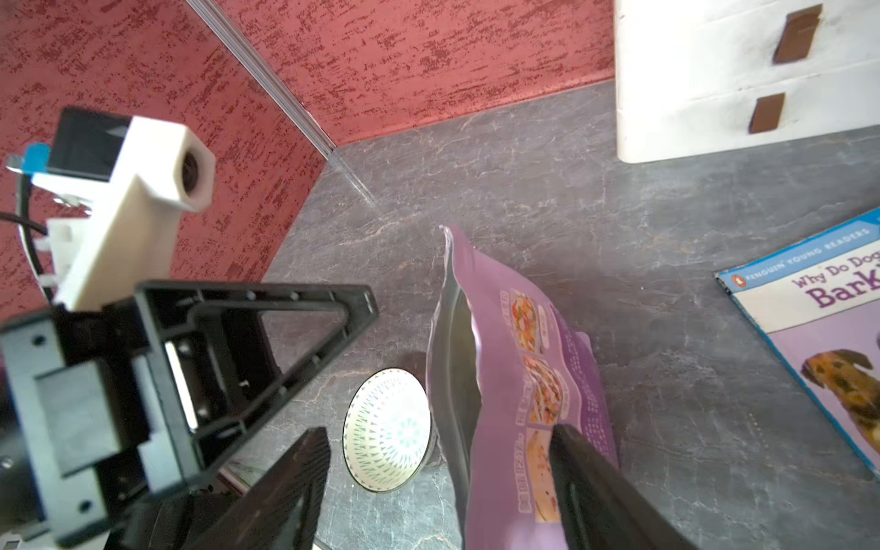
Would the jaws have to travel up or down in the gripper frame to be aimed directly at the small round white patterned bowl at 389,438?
For pointing at the small round white patterned bowl at 389,438, the required vertical shift in the end effector's frame is down.
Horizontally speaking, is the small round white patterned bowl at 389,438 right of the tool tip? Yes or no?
No
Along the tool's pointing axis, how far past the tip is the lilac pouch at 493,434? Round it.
In the pointing direction, the distance still to close between the jaws and the lilac pouch at 493,434 is 3 centimetres.
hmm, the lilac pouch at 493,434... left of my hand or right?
To line up with the lilac pouch at 493,434, the gripper must shift right.
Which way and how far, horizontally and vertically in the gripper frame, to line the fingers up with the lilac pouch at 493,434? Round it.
The sideways and vertical offset from the gripper's axis to the lilac pouch at 493,434 is 3 centimetres to the right and 4 centimetres down.
